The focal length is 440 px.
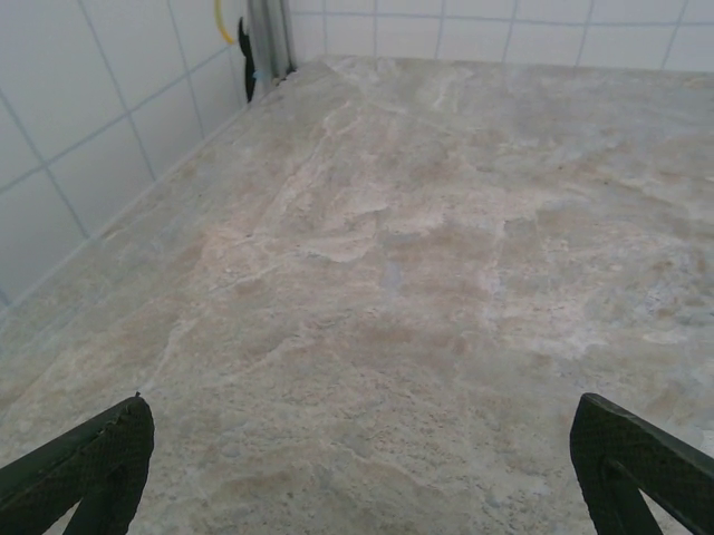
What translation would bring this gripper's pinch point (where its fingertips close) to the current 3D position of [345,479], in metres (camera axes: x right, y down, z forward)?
(-0.005, 0.039, 0.053)

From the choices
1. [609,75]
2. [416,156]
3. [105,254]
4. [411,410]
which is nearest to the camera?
[411,410]

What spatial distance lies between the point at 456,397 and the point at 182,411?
0.108m

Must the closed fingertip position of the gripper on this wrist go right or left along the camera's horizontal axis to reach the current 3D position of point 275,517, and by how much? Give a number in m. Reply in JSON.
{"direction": "left", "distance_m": 0.027}

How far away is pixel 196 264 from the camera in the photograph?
0.237 meters

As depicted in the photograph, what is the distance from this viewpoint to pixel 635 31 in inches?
16.56

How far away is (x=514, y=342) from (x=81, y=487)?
0.162 meters

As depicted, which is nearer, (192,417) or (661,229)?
(192,417)

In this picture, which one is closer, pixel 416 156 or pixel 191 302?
pixel 191 302

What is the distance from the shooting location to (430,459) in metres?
0.152

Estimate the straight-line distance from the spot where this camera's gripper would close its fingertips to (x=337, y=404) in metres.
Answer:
0.077

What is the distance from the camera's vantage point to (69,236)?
0.987 ft

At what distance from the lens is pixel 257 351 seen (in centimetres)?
19.1

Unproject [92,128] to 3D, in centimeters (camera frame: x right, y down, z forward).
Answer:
(-18.6, -9.9, 30.5)

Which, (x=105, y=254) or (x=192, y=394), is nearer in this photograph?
(x=192, y=394)

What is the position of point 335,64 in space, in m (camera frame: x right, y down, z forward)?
(-0.022, -0.226, 0.478)

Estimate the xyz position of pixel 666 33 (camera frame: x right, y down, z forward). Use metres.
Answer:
(0.298, -0.226, 0.415)

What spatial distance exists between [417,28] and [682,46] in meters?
0.258

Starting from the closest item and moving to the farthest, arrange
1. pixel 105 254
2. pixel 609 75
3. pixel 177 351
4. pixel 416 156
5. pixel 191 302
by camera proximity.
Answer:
1. pixel 177 351
2. pixel 191 302
3. pixel 105 254
4. pixel 416 156
5. pixel 609 75

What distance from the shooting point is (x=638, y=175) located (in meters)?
0.279

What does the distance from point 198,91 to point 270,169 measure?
0.165 metres

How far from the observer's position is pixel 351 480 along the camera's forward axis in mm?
148

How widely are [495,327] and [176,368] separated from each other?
140mm

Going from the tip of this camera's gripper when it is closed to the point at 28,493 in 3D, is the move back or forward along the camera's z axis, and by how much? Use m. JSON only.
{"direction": "back", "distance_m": 0.034}

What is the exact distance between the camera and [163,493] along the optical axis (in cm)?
14.8

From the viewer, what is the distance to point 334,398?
6.76 inches

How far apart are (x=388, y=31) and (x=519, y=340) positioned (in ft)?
1.374
